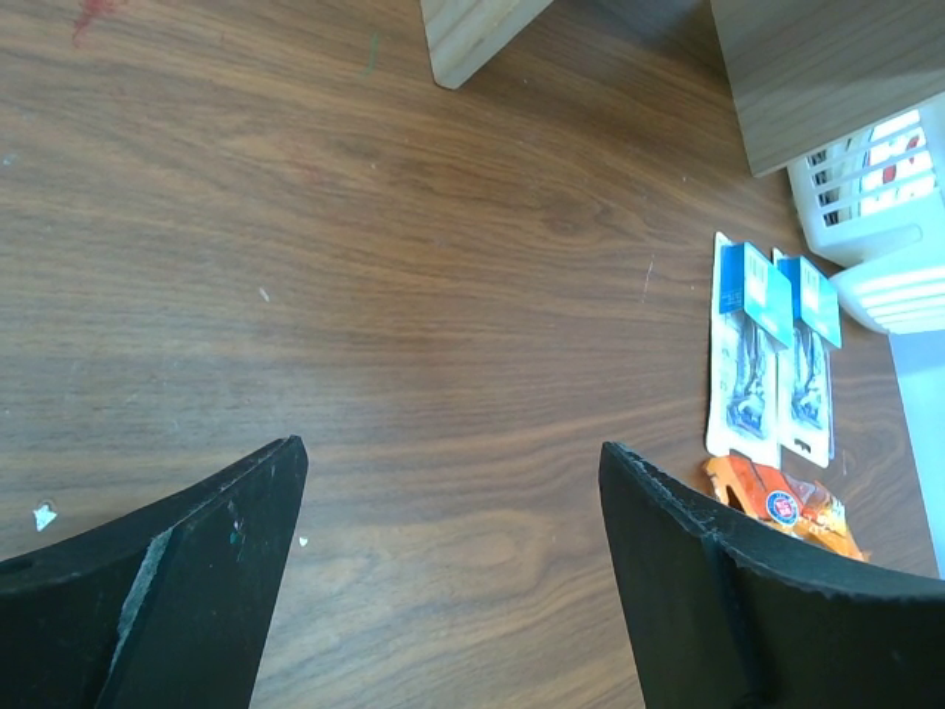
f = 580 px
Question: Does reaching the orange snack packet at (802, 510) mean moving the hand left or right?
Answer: The side of the gripper that the orange snack packet at (802, 510) is on is the right.

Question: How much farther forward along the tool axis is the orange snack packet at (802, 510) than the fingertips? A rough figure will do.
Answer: Along where the gripper points, the separation between its tips and the orange snack packet at (802, 510) is 0.12 m.

